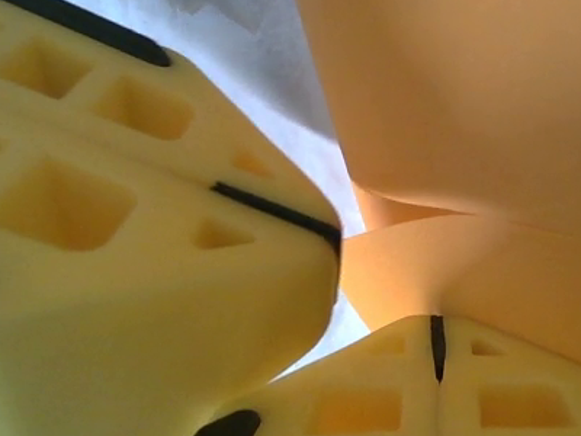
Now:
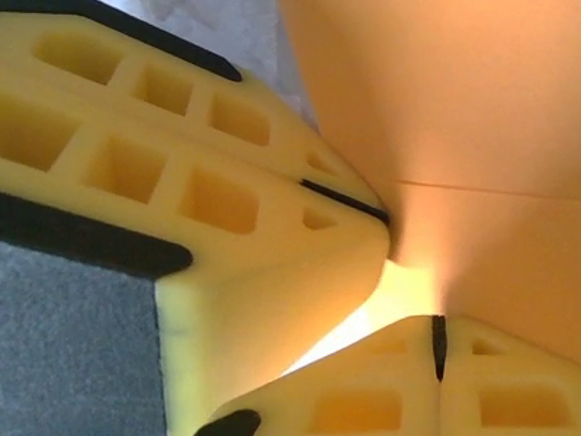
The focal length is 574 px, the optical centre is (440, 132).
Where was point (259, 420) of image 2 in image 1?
on the gripper
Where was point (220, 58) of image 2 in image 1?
moved
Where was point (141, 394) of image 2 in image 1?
out of view
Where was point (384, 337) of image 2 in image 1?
on the gripper
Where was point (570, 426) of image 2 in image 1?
on the gripper
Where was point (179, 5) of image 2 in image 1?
out of view
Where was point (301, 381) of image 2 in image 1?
on the gripper
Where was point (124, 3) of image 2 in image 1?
out of view
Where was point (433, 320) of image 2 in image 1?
on the gripper
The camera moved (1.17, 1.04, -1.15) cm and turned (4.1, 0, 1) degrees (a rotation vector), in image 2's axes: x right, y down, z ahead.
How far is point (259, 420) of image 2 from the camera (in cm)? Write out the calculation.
Same point in image 1: it moves with the camera, so can't triangulate
Estimated depth ≈ 6.2 cm
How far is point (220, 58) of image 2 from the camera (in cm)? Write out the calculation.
Same point in image 1: it moved, so can't triangulate
Estimated depth ≈ 10.1 cm
